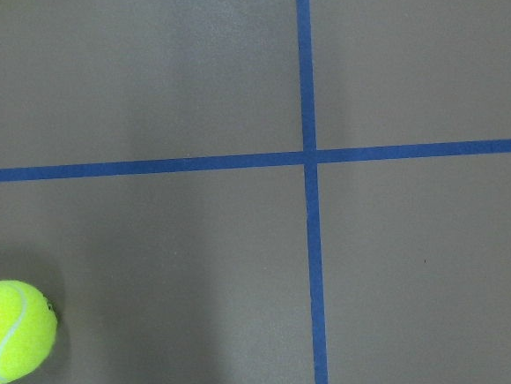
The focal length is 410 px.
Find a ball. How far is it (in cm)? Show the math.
Position in the image: (4, 321)
Endpoints: (3, 281), (3, 383)
Apparent span = 383 − 281 = 102 px
Real span ≈ 6.6 cm
Depth = focal length × real span / apparent span = 410 × 6.6 / 102 = 26.5 cm
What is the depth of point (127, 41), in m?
0.32
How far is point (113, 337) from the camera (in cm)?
31.9
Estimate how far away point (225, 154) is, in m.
0.32
